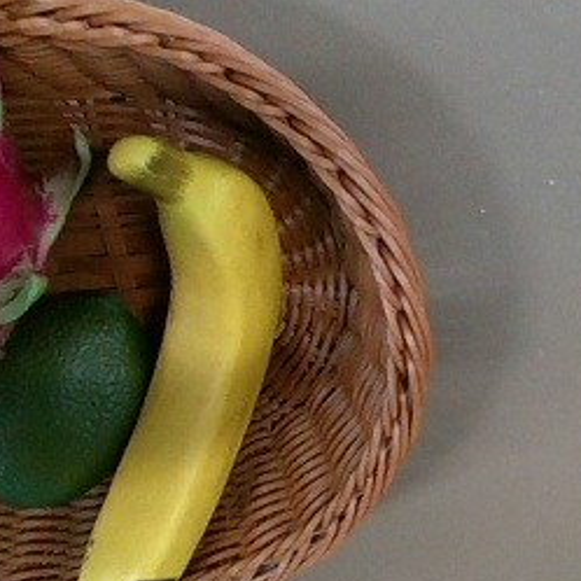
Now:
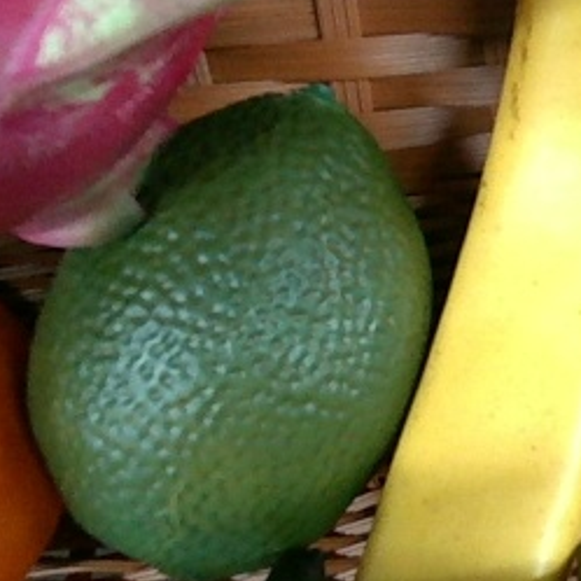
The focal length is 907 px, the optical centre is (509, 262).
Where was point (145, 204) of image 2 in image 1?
[7, 350]
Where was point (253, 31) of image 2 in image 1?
[72, 253]
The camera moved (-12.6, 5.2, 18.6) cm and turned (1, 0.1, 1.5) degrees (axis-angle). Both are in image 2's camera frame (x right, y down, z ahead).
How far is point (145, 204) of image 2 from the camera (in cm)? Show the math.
Match in image 1: (7, 350)
Lens distortion: small
With the camera's turn undone = (7, 350) rotated by (-1, -0.1, -1.5) degrees = (7, 379)
Disparity in y = 379 − 204 = 175 px
Pixels from centre = 379 − 262 = 117 px
Depth = (focal length × move down − pixels from centre × move ahead) ÷ disparity = (907 × 5.2 − 117 × 18.6) ÷ 175 = (4716.4 − 2176.2) ÷ 175 = 2540.2 ÷ 175 = 14.5 cm
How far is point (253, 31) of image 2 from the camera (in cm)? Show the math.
Match in image 1: (72, 253)
Lens distortion: small
With the camera's turn undone = (72, 253) rotated by (-1, -0.1, -1.5) degrees = (70, 280)
Disparity in y = 280 − 31 = 249 px
Pixels from centre = 280 − 262 = 18 px
Depth = (focal length × move down − pixels from centre × move ahead) ÷ disparity = (907 × 5.2 − 18 × 18.6) ÷ 249 = (4716.4 − 334.8) ÷ 249 = 4381.6 ÷ 249 = 17.6 cm
